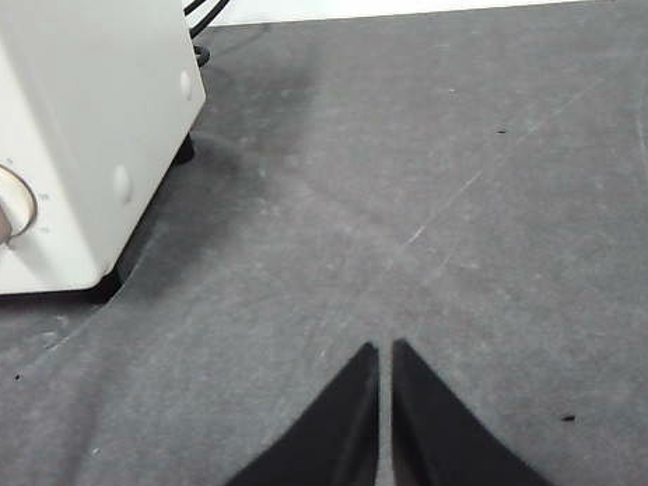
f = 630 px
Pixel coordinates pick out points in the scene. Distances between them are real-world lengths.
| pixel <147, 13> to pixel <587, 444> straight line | 309 millimetres |
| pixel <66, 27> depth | 272 millimetres |
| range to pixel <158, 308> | 326 millimetres |
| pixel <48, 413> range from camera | 280 millimetres |
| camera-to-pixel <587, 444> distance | 230 millimetres |
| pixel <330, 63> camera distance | 574 millimetres |
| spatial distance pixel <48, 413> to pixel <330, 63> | 396 millimetres |
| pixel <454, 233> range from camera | 345 millimetres |
